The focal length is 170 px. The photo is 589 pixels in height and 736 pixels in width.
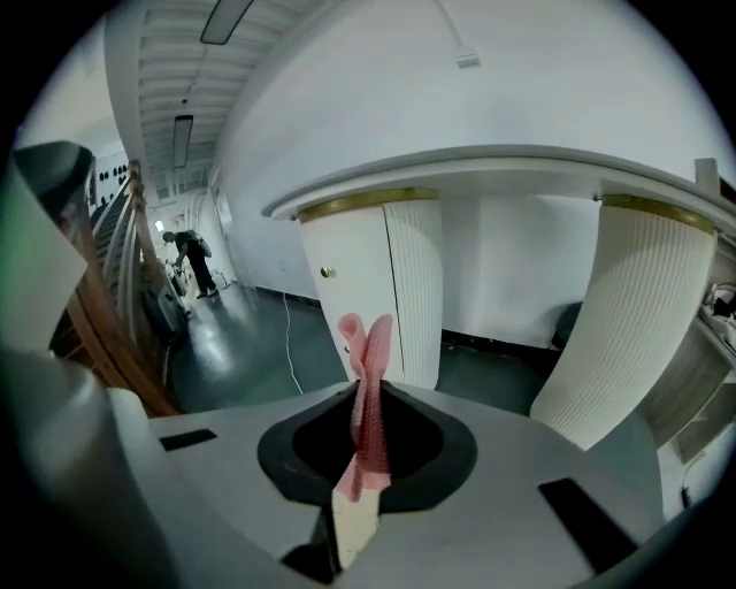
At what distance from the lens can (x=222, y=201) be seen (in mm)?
2149

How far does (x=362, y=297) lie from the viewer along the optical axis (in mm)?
382

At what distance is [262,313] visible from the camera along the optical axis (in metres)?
1.679

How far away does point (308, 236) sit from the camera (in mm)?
371

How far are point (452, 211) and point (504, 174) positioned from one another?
52.8 cm

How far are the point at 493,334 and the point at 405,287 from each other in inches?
26.08

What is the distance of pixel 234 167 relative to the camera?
152.2cm

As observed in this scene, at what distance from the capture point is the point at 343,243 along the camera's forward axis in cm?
33.5

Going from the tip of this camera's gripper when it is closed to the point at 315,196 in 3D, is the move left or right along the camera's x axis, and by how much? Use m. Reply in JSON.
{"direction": "left", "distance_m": 0.079}

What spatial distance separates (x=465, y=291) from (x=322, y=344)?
878 millimetres

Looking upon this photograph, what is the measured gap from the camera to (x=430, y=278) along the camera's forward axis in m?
0.407

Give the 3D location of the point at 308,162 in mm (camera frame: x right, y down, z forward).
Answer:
(-390, -843, 921)

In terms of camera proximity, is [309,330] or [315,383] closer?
[315,383]

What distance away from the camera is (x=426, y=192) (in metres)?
0.327

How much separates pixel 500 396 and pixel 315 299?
1.458 metres

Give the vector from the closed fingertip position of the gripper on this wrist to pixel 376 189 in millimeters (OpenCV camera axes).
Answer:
(19, -230, 160)

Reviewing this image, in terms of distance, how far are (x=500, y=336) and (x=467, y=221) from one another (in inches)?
22.04

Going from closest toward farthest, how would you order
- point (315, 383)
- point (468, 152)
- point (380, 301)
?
point (468, 152), point (380, 301), point (315, 383)

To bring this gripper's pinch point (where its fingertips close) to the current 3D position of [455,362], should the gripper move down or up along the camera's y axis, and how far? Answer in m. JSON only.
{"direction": "down", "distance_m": 0.285}

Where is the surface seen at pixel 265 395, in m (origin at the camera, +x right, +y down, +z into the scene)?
(-0.553, 0.535, 0.760)

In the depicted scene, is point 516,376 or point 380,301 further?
point 516,376

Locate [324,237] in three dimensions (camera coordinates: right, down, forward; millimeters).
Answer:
(-93, -117, 343)

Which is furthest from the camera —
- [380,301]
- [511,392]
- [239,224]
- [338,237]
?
[239,224]

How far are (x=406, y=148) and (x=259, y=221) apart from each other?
5.460 feet

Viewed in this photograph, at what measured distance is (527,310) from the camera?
593 millimetres

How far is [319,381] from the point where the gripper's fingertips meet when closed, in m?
0.840
